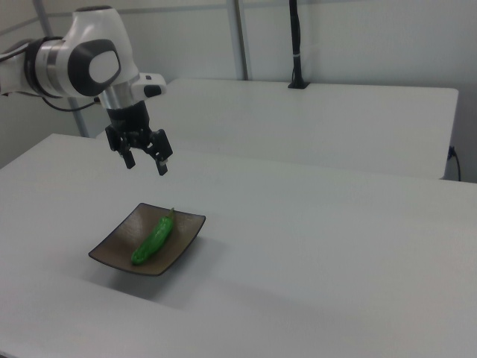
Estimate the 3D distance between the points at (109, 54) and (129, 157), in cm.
28.5
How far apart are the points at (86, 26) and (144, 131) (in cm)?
23.0
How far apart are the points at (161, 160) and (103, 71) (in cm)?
23.6
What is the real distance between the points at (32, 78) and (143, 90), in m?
0.194
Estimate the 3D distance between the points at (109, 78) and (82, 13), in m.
0.118
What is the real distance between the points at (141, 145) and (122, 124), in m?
0.062
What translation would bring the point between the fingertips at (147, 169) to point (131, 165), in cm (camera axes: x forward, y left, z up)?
1.8, 3.9, 1.0
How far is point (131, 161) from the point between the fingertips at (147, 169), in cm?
4.5
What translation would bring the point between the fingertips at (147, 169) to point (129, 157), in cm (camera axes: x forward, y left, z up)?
0.8, 4.1, 2.7
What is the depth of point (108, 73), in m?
0.772
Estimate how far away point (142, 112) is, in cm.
89.8
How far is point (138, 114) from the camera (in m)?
0.888
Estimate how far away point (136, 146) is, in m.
0.946
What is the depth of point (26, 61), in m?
0.760
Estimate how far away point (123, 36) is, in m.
0.814
